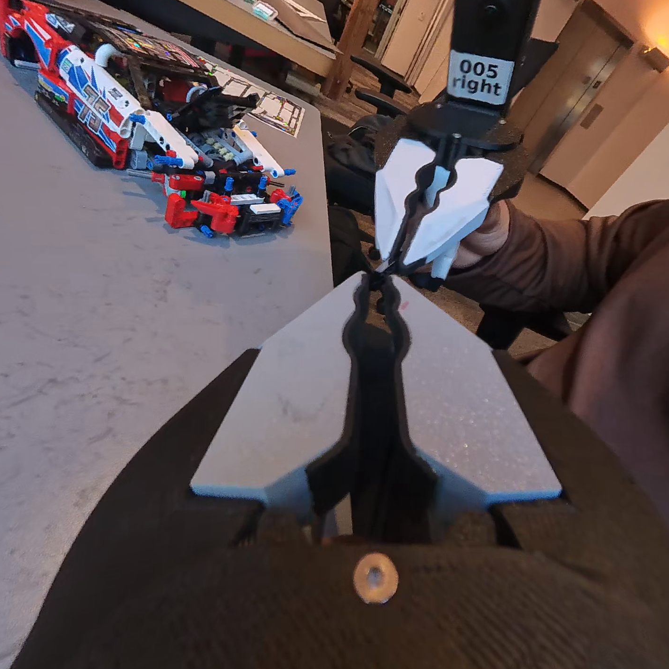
Out of the spot at [562, 511] and the spot at [93, 337], closest to the camera is the spot at [562, 511].
In this image, the depth of the grey table located at [74, 351] is roughly 190mm.
In this image, the depth of the spot at [264, 438] is roughly 76mm.
In this photo, of the spot at [592, 503] and the spot at [321, 199], the more distant one is the spot at [321, 199].
From the lens, the spot at [631, 415] is about 196mm away.
